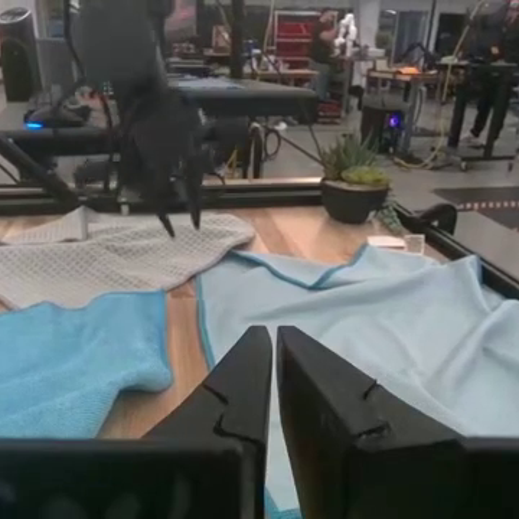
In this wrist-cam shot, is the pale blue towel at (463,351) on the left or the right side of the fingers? right
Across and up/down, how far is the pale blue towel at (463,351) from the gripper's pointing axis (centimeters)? right: 19.6 centimeters; down: 16.1 centimeters
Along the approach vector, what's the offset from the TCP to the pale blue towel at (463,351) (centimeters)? 26.0 centimeters
